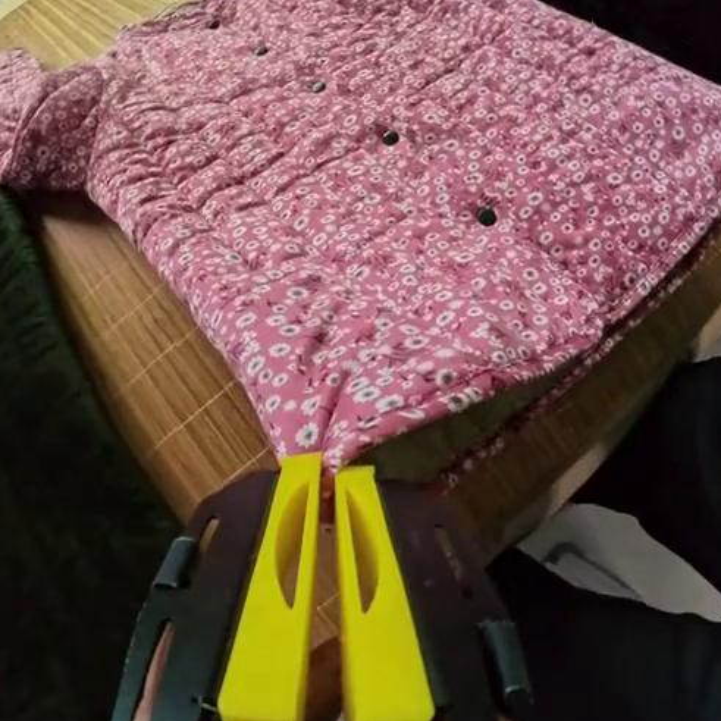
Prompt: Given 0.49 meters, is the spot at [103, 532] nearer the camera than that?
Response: Yep.

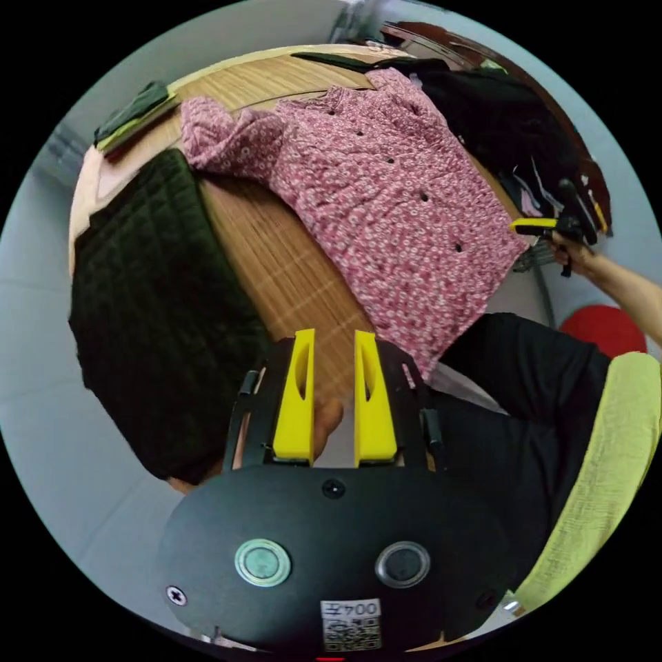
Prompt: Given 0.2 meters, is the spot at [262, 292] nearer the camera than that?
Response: Nope.

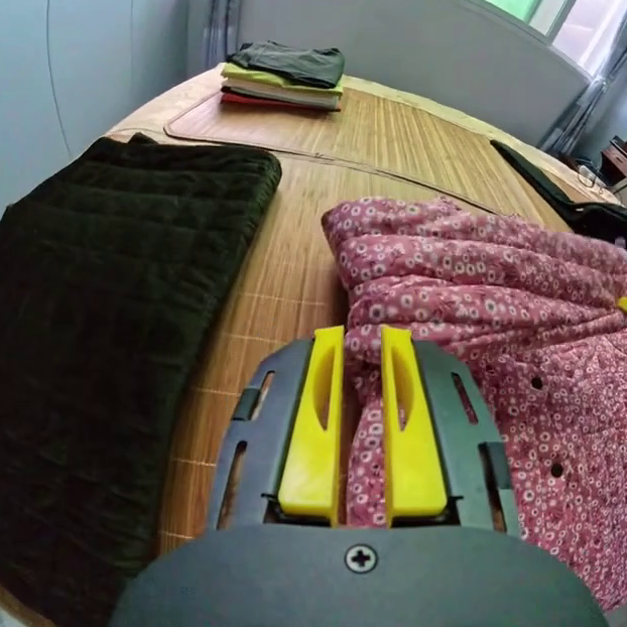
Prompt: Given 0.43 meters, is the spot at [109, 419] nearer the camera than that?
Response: Yep.

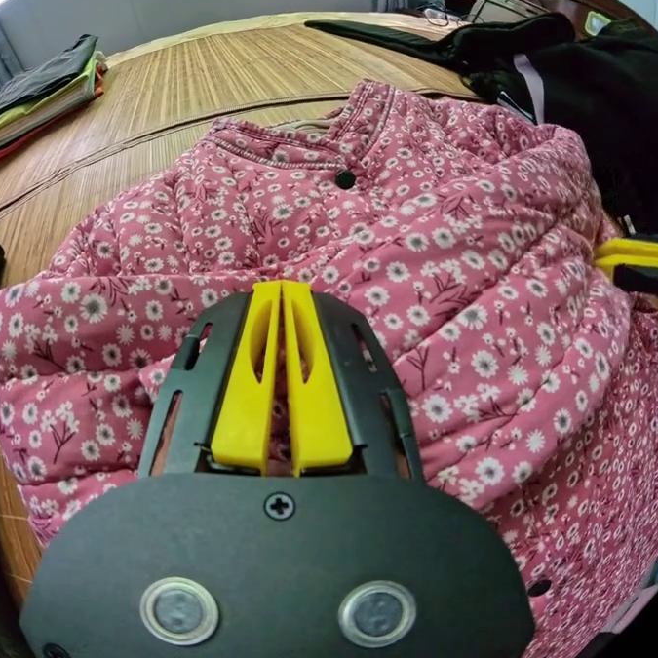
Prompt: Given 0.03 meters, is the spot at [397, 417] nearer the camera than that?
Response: Nope.

